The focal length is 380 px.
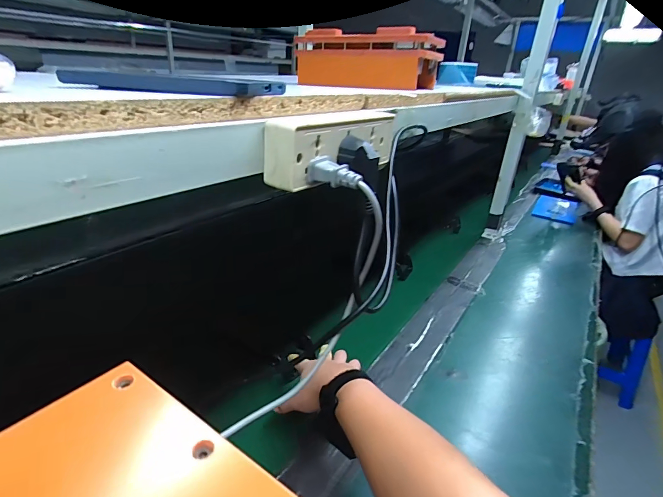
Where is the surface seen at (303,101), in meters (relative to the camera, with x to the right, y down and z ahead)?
(-0.024, -0.127, 0.327)

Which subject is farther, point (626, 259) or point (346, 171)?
point (626, 259)

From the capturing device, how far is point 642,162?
4.849 ft

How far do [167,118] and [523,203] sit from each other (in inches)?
68.48

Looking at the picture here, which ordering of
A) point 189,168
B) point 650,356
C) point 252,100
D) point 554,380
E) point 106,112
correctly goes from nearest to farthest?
point 106,112, point 189,168, point 252,100, point 554,380, point 650,356

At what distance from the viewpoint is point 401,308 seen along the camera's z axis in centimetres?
86.7

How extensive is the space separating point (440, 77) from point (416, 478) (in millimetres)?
1451

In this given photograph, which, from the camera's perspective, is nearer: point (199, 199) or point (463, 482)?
point (463, 482)

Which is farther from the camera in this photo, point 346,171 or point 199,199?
point 199,199

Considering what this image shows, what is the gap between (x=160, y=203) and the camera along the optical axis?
121.2 cm

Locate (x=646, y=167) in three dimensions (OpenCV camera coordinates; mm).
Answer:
(1149, -295, 1383)

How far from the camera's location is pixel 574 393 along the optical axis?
2.191 feet

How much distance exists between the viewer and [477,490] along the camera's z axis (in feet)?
0.942

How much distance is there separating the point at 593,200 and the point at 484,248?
645 millimetres

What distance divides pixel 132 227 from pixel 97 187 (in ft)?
3.478

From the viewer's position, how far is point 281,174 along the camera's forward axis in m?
0.288

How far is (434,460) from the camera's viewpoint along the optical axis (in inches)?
12.18

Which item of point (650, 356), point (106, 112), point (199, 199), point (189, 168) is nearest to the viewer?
point (106, 112)

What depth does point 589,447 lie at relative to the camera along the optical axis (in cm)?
57.1

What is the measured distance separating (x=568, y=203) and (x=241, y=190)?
1.349m

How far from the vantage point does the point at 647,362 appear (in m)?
1.719

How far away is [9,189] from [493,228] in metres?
1.355

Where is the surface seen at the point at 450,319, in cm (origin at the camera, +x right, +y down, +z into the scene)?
(26.2, 15.8, 83.5)
